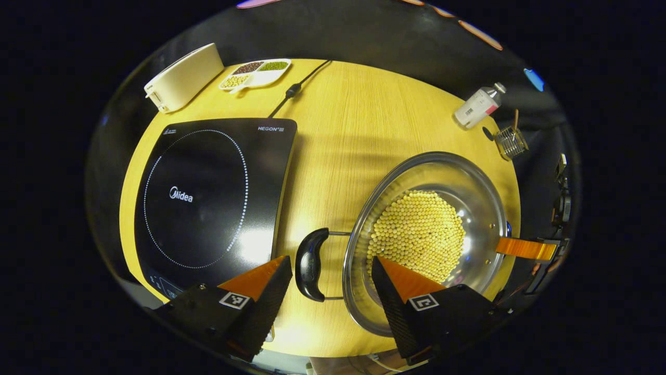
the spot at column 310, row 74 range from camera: 0.24 meters
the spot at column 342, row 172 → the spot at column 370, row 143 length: 0.07 meters
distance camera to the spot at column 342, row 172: 0.21 meters
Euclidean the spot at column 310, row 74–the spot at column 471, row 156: 0.38 meters
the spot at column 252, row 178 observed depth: 0.16 meters
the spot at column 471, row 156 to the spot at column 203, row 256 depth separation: 0.13 meters
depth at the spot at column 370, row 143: 0.23 meters
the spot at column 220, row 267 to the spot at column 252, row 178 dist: 0.12 meters
